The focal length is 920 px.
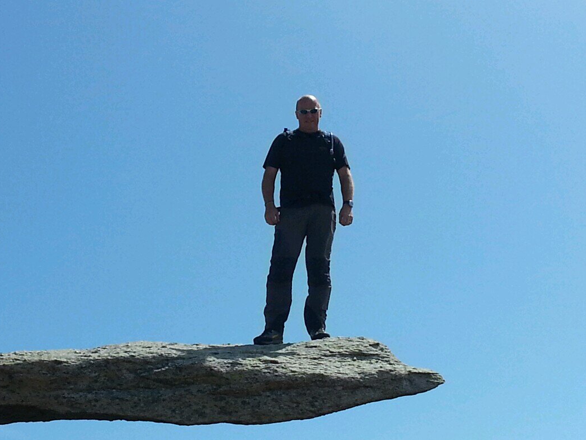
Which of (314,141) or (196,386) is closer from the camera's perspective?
(196,386)

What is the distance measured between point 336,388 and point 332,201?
2786 mm

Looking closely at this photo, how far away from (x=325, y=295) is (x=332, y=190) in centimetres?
140

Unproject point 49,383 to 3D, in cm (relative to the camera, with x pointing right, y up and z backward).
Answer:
(-274, -184, -1028)

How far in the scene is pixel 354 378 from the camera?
422 inches

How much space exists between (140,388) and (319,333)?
256 centimetres

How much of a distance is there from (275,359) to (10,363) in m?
3.01

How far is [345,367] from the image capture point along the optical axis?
10874 mm

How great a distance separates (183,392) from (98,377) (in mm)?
976

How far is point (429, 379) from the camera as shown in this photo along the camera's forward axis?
11.0 meters

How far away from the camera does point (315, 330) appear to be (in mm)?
11980

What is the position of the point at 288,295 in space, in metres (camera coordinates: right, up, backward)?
(-0.05, -0.99, -11.97)

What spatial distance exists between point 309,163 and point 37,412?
4.66 m

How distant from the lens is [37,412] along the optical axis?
10.6m

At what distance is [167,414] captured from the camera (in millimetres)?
10376

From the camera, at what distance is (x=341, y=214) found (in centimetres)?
1241

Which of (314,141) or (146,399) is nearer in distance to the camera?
(146,399)

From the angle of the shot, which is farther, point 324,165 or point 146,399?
point 324,165

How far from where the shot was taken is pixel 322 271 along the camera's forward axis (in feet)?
39.6

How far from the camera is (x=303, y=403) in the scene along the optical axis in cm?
1055

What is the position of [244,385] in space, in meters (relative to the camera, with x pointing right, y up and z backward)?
(-0.55, -1.89, -10.47)
